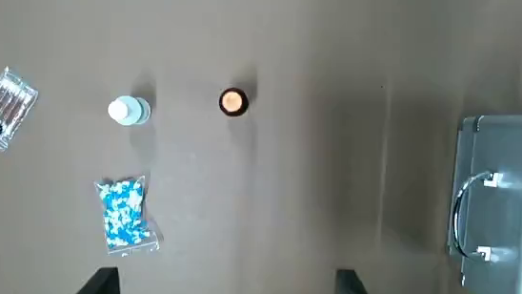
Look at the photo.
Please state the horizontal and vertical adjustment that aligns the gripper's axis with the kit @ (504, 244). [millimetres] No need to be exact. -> Move the gripper 309 millimetres to the right and 92 millimetres down.
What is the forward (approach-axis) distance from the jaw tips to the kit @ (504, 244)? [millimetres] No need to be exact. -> 279 millimetres from the fingertips.
